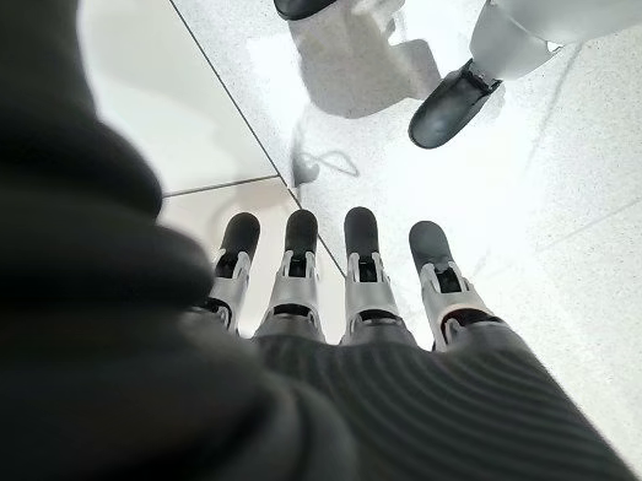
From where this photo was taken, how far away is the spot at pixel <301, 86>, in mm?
527 millimeters.
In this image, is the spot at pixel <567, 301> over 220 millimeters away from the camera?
Yes.
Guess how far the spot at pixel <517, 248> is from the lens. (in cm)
53.6 centimeters.
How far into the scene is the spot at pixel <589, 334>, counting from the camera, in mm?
546 millimeters.
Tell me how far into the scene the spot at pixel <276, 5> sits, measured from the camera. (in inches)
19.6 inches.
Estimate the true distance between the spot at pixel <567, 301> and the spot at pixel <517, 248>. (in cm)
10.4 centimeters.
